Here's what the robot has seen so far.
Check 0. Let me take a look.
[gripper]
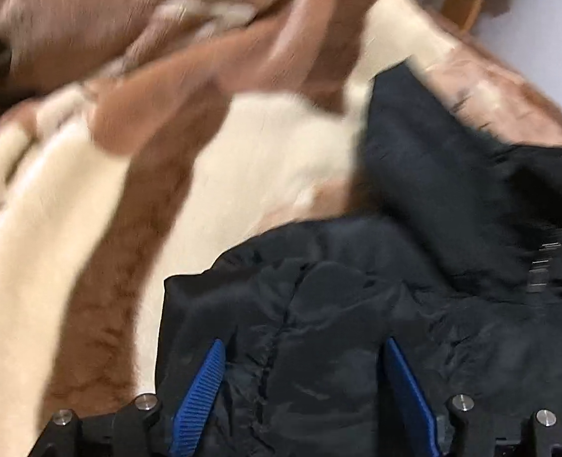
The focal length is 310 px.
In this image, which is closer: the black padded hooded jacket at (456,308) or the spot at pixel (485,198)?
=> the black padded hooded jacket at (456,308)
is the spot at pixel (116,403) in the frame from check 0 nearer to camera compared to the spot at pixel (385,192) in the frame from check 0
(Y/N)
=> Y
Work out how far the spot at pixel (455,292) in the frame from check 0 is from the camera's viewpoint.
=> about 16.3 centimeters
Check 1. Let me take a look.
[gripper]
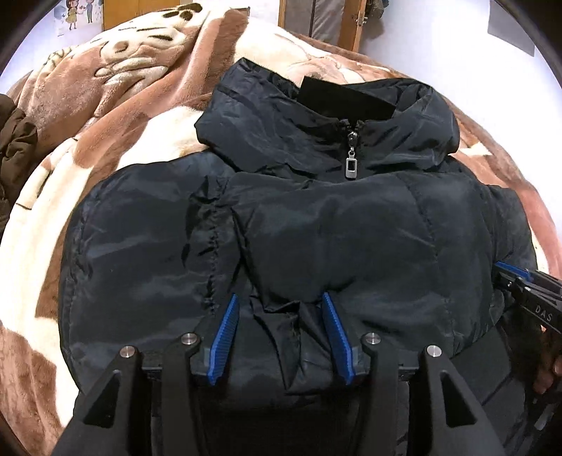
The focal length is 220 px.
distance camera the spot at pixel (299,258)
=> about 10.4 centimeters
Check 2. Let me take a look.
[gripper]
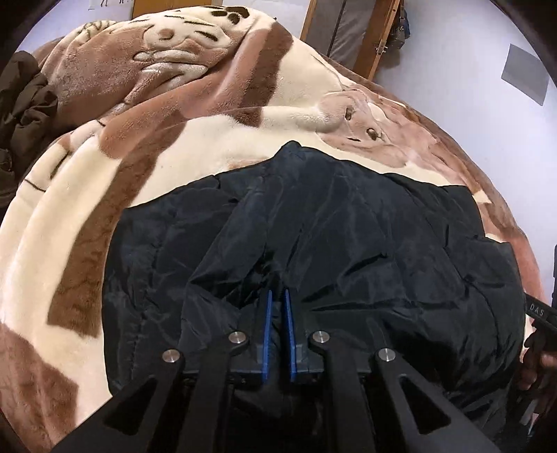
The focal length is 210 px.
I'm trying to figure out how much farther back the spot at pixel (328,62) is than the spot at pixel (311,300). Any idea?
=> about 47.8 centimeters
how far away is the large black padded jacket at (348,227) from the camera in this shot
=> about 13.2 centimeters
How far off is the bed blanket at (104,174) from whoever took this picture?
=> about 20.2 centimeters
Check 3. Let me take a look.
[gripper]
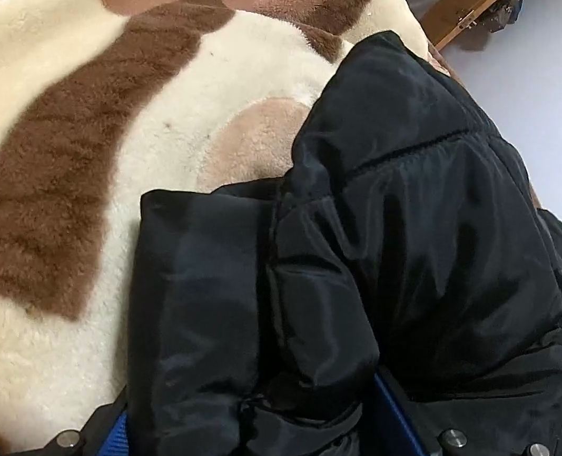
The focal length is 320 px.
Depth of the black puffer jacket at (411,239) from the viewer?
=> about 9.7 centimeters
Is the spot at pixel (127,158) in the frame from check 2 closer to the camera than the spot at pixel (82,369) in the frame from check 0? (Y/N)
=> N
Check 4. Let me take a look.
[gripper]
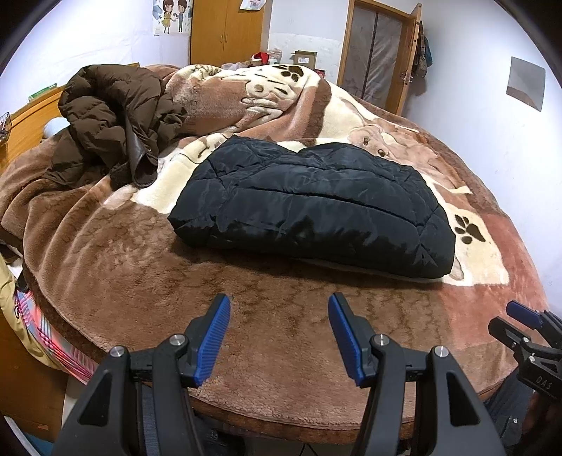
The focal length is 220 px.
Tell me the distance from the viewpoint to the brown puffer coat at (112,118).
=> about 39.6 centimeters
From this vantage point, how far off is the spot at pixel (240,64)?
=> about 151.2 centimeters
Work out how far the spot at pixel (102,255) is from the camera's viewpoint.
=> about 29.1 centimeters
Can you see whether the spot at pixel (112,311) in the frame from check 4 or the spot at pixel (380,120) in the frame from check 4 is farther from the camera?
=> the spot at pixel (380,120) in the frame from check 4
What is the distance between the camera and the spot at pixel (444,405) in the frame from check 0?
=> about 6.2 centimeters
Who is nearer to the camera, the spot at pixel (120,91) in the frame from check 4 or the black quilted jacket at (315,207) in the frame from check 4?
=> the black quilted jacket at (315,207) in the frame from check 4
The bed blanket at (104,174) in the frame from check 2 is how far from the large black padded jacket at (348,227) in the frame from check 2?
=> about 28.8 centimeters
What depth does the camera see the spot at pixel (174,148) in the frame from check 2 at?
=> about 24.7 centimeters
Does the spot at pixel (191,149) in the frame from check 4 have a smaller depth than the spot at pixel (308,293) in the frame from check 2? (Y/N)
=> N
